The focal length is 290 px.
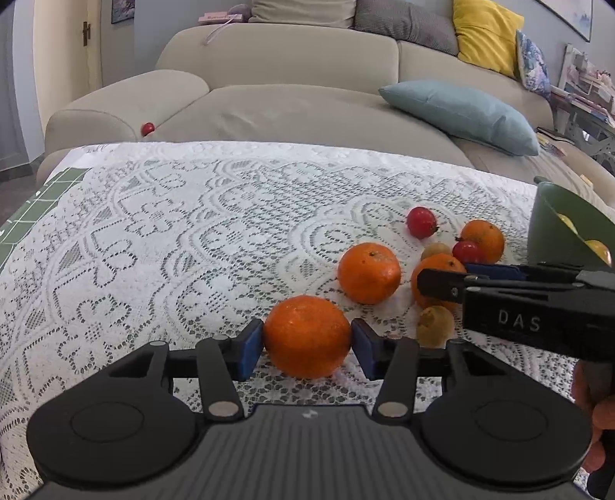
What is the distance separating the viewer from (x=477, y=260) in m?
0.218

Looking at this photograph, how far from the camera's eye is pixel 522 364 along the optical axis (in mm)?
162

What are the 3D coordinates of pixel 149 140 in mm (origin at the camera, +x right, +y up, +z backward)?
(-314, 219, -485)

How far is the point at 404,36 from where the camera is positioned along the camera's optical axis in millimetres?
927

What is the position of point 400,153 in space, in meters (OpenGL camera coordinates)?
(0.164, 0.172, -0.475)

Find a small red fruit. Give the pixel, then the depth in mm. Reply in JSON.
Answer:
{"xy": [147, 128], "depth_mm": 531}

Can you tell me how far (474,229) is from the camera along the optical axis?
236 millimetres

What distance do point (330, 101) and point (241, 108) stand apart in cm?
22.4

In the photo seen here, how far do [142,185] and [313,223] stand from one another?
0.716 ft

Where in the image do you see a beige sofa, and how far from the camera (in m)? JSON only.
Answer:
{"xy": [288, 102], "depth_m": 0.618}

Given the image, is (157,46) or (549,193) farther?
(157,46)

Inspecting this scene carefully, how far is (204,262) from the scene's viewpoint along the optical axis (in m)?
0.218

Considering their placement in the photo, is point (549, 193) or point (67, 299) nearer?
point (67, 299)

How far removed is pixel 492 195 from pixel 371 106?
422 millimetres

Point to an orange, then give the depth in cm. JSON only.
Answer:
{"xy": [306, 337], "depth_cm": 13.0}

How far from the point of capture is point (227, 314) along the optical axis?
0.184 metres

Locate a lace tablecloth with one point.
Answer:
(191, 238)

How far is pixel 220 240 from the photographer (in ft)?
0.789

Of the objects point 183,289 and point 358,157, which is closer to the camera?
point 183,289

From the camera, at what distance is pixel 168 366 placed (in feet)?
0.270

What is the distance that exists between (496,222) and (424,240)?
5.52 inches
